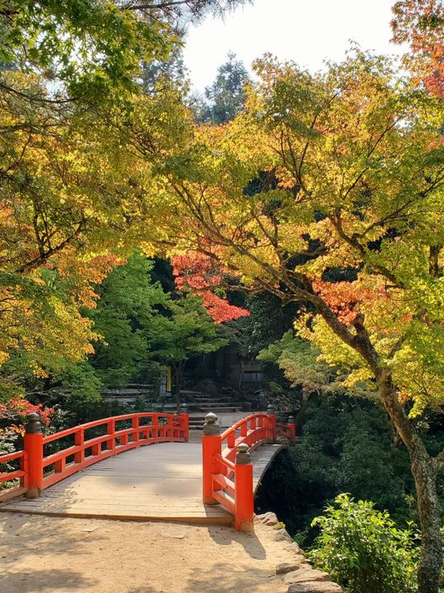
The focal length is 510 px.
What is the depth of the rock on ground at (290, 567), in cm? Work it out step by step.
Opposite edges: (275, 573), (301, 563)
Actual span ≈ 26.9 cm
Span in pixels = √((301 − 275)² + (573 − 563)²) = 28 px
Distance = focal length × actual span ÷ span in pixels = 510 × 26.9 ÷ 28 = 490.0 cm
